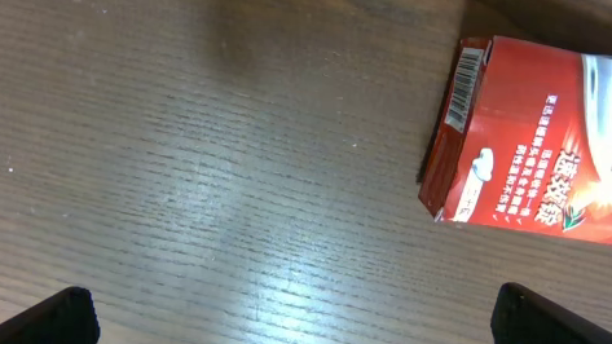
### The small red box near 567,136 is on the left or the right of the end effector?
right

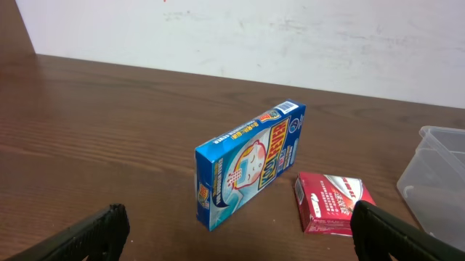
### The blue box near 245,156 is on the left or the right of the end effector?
right

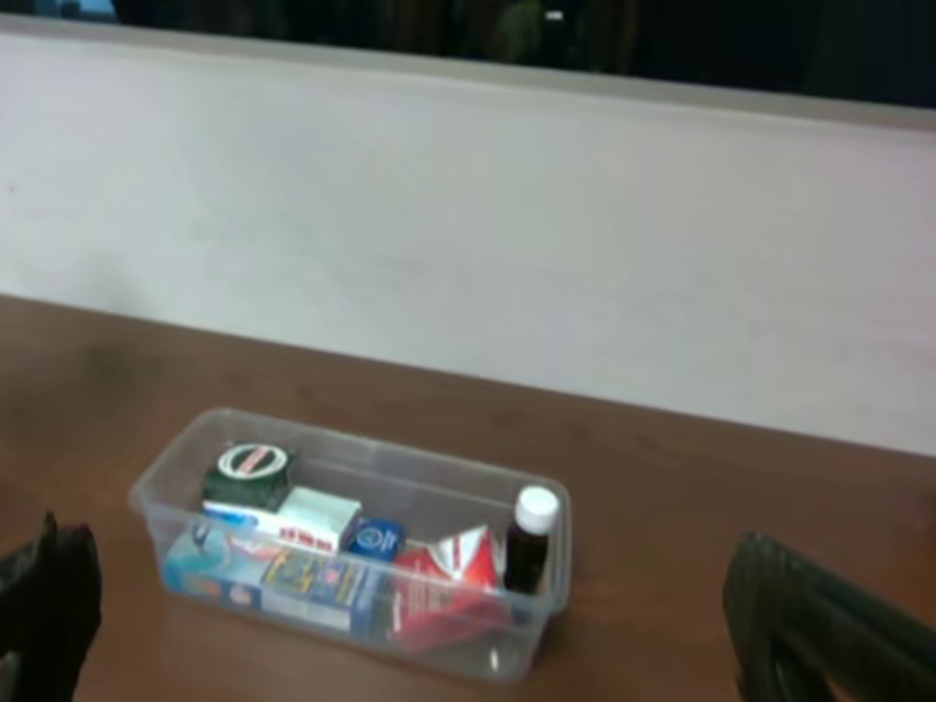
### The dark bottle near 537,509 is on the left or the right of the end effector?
right

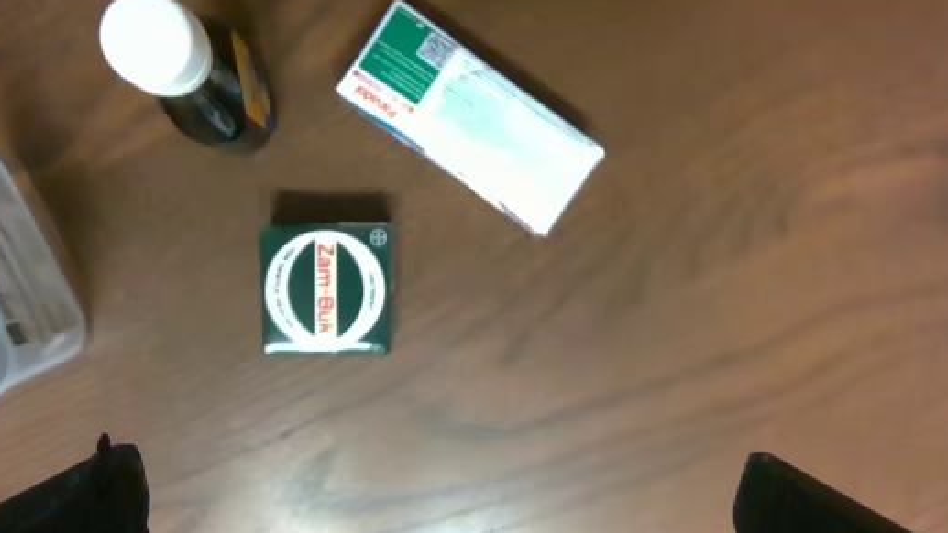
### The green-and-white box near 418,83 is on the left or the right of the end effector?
left

